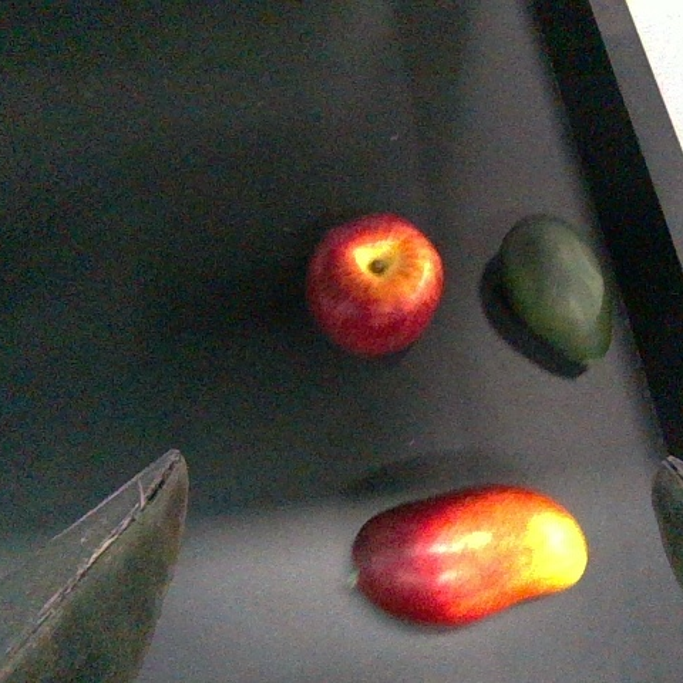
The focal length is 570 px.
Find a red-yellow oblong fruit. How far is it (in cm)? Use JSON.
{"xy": [471, 552], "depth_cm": 27.5}
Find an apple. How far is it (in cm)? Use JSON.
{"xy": [373, 282], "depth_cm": 31.0}
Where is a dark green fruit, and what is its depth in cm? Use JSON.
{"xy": [557, 289], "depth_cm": 33.4}
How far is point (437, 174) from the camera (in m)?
0.416
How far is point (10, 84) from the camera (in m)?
0.437
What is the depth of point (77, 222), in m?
0.396
